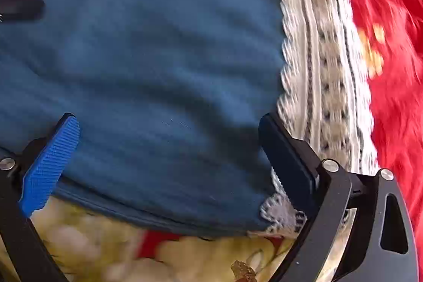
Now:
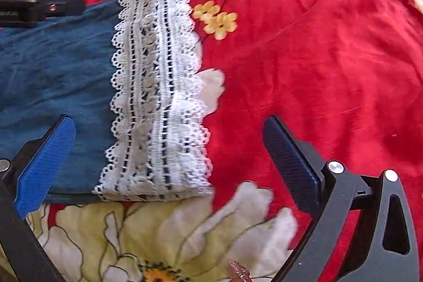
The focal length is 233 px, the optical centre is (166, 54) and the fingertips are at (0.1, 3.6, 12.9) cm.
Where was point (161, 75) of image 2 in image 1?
[349, 100]
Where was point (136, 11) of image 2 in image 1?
[305, 6]
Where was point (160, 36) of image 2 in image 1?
[342, 52]
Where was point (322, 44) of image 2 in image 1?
out of view
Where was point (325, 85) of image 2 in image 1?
out of view
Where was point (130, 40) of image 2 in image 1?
[305, 38]
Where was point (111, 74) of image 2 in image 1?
[282, 70]
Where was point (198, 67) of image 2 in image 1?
[370, 102]
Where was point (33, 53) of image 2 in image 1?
out of view
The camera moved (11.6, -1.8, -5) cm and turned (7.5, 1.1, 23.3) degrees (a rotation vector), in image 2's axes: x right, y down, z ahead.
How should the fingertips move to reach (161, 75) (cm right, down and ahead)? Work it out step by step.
In image 1: (349, 100)
Lens distortion: too large to triangulate
Depth ~ 16.2 cm
Right of the camera = (x - centre x) * depth / focal length = (161 - 166) * 16.2 / 233 = -0.3 cm
Down from the camera = (y - centre y) * depth / focal length = (75 - 54) * 16.2 / 233 = 1.5 cm
Offset = (right, down, depth) - fingertips = (-0.3, 1.5, 16.2) - (0.1, 3.6, 12.9) = (-0.4, -2.1, 3.3) cm
Between the fingers? no
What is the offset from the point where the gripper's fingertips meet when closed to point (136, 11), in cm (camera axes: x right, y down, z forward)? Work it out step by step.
In image 1: (305, 6)
Lens distortion: too large to triangulate
Depth ~ 21.6 cm
Right of the camera = (x - centre x) * depth / focal length = (136 - 166) * 21.6 / 233 = -2.8 cm
Down from the camera = (y - centre y) * depth / focal length = (11 - 54) * 21.6 / 233 = -4.0 cm
Offset = (right, down, depth) - fingertips = (-2.8, -4.0, 21.6) - (0.1, 3.6, 12.9) = (-2.9, -7.6, 8.7) cm
Between the fingers? no
